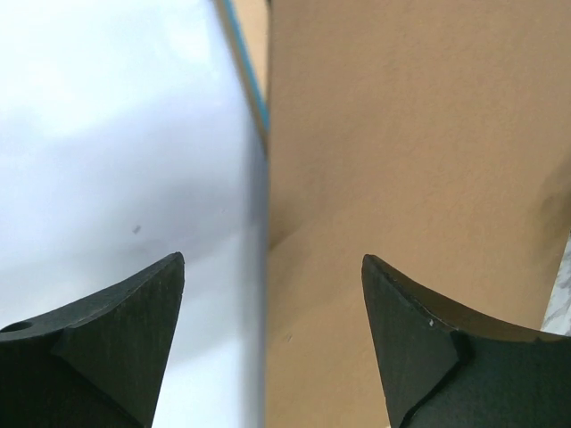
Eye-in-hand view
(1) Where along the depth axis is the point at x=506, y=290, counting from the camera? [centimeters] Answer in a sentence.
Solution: The point at x=506, y=290 lies at roughly 30.8 cm from the camera.
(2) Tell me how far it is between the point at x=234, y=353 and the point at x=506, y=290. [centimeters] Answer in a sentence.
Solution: A string stretched from the point at x=234, y=353 to the point at x=506, y=290 would measure 24.7 cm.
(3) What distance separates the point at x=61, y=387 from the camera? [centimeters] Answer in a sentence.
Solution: In camera coordinates, the point at x=61, y=387 has a depth of 6.8 cm.
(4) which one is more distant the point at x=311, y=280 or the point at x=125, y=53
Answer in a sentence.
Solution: Between the point at x=311, y=280 and the point at x=125, y=53, the object deeper in the scene is the point at x=311, y=280.
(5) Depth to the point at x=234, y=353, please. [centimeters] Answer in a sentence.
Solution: Looking through the camera, the point at x=234, y=353 is about 21.4 cm away.
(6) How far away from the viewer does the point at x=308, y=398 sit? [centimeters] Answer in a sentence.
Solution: From the viewpoint of this photo, the point at x=308, y=398 is 24.1 cm away.
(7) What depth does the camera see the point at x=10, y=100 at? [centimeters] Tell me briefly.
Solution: The scene depth at the point at x=10, y=100 is 13.3 cm.
